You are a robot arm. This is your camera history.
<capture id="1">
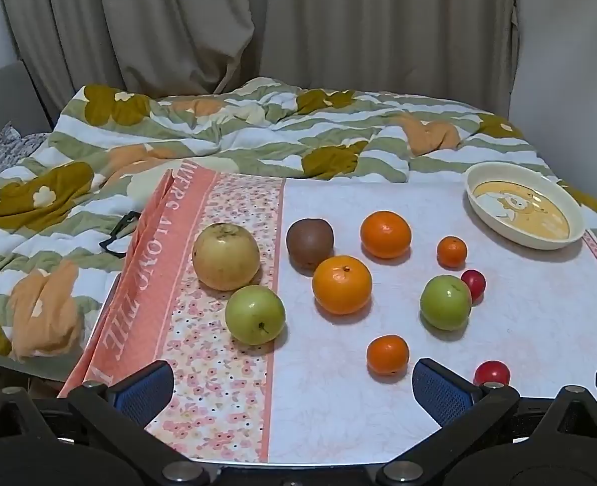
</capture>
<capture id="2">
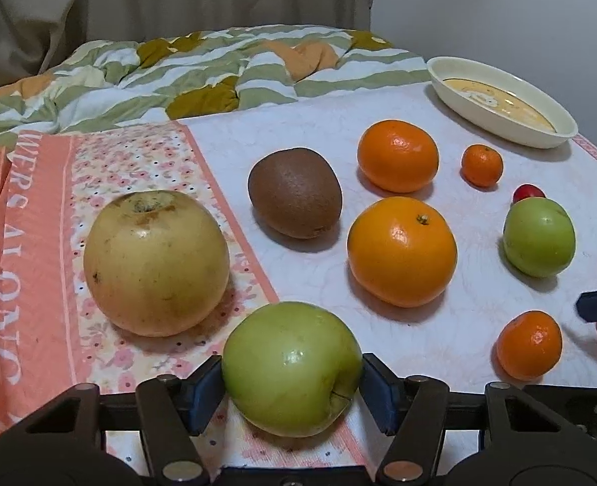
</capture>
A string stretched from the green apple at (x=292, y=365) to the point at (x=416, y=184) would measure 7 inches.
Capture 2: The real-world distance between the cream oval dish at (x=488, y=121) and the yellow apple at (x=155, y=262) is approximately 13 inches.
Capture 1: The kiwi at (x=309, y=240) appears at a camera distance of 16 inches.
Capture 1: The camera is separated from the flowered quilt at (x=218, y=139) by 42 inches.
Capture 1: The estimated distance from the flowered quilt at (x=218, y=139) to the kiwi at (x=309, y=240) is 31 inches.
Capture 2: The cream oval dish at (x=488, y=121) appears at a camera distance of 13 inches.
